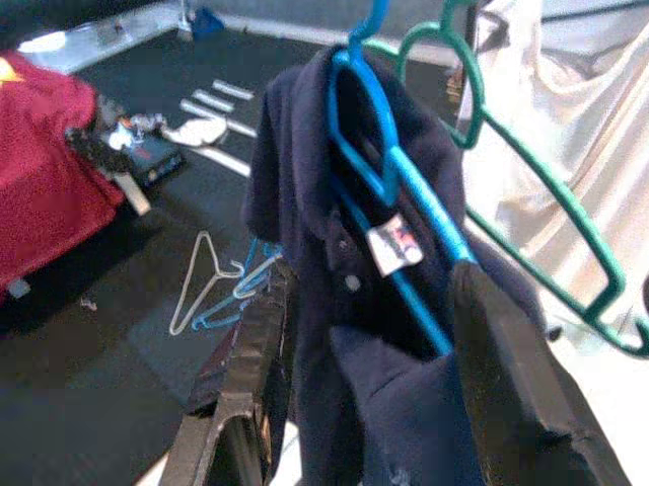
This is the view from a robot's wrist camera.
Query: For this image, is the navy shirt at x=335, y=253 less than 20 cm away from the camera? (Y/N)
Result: N.
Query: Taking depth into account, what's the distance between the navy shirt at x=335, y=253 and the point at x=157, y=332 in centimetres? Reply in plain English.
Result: Measured in 3D, the distance from the navy shirt at x=335, y=253 to the point at x=157, y=332 is 93.7 cm.
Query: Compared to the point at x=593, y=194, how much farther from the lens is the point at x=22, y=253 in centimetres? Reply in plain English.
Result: The range offset of the point at x=22, y=253 beyond the point at x=593, y=194 is 32.8 cm.
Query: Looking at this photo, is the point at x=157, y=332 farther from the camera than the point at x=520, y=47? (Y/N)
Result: Y.
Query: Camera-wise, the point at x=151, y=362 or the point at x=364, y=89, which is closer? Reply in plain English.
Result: For the point at x=151, y=362 versus the point at x=364, y=89, closer to the camera is the point at x=364, y=89.
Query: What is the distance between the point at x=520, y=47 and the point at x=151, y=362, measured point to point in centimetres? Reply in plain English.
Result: The point at x=520, y=47 and the point at x=151, y=362 are 98.0 cm apart.
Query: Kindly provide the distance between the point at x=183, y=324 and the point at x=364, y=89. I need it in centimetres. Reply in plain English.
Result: Straight-line distance, the point at x=183, y=324 to the point at x=364, y=89: 95.9 cm.
